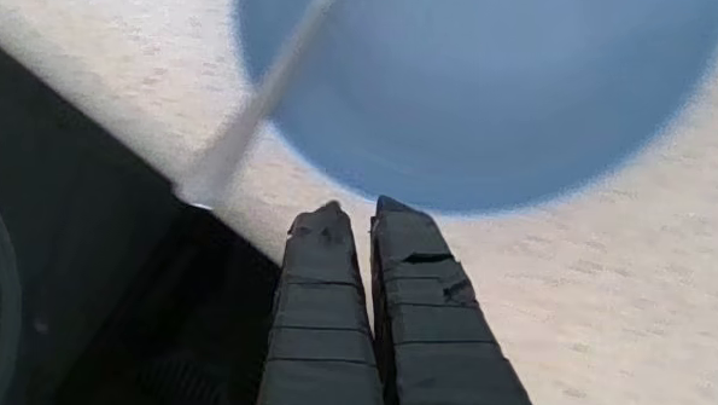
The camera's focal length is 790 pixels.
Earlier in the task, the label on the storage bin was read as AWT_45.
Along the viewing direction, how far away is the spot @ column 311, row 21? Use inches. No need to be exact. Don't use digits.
Fourteen inches.

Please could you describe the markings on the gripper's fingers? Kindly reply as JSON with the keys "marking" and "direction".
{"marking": "thin dark lines", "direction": "across the fingers"}

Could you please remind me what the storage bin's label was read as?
AWT_45

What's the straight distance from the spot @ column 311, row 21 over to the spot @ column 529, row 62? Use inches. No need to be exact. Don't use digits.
Four inches.

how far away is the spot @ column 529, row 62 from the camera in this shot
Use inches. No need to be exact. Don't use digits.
Thirteen inches.

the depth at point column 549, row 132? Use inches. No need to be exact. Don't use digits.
Thirteen inches.

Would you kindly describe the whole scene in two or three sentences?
Two dark gripper fingers point up from the bottom of the view towards a large, round blue object on a pale, beige surface. A blurry, light-coloured elongated object slants across the upper left, overlapping the blue object's edge. A very dark area fills the lower left.

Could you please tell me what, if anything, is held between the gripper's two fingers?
Nothing visible

